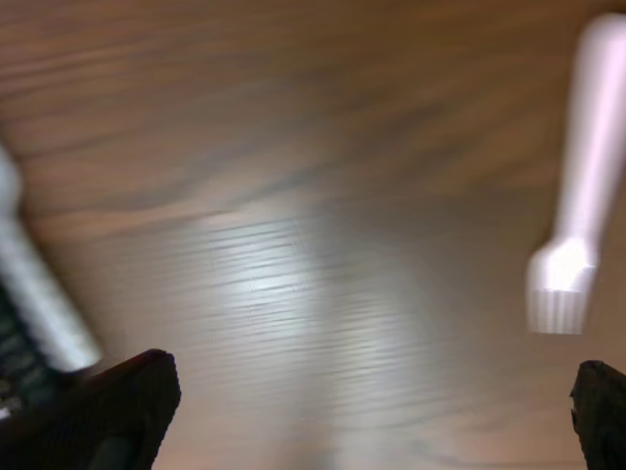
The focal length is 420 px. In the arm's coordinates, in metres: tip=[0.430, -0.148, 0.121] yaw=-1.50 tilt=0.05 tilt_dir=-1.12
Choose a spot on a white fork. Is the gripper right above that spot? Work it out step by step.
White fork: at (620, 47)
Going straight down, the gripper lands at: (360, 198)
Offset right in the picture ≈ 0.112 m
Offset up in the picture ≈ 0.072 m
Picture right, in the arm's axes = (cos(yaw), sin(yaw)) = (cos(-1.50), sin(-1.50)) = (0.071, -0.997)
Picture up, in the arm's axes = (-sin(yaw), cos(yaw)) = (0.997, 0.071)
Move = offset right × picture right + offset up × picture up = 0.112 × (0.071, -0.997) + 0.072 × (0.997, 0.071) = (0.080, -0.107) m
Target = tip + move = (0.430, -0.148) + (0.080, -0.107) = (0.510, -0.255) m
Distance to move = √(0.080² + (-0.107)²) = 0.134 m
Lined up (within 0.02 m)? 0.134 ≥ 0.02, so no
